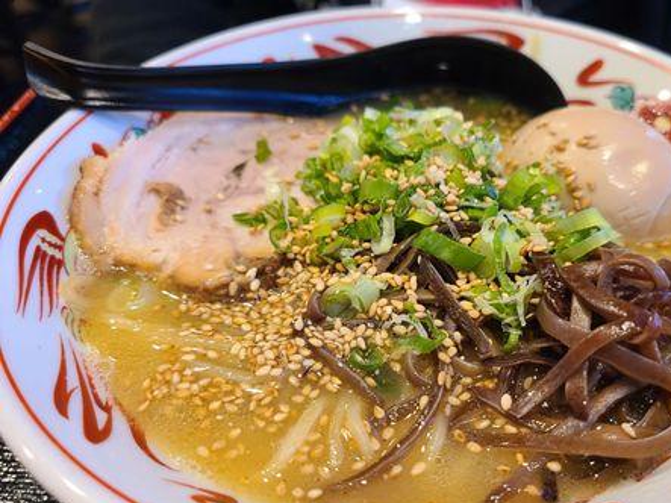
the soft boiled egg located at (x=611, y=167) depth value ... 28.8 centimeters
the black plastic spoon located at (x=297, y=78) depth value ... 31.9 centimeters
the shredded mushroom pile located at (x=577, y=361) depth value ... 23.2 centimeters
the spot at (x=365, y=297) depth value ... 24.9 centimeters
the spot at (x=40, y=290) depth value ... 25.0 centimeters
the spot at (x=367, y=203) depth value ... 26.8 centimeters
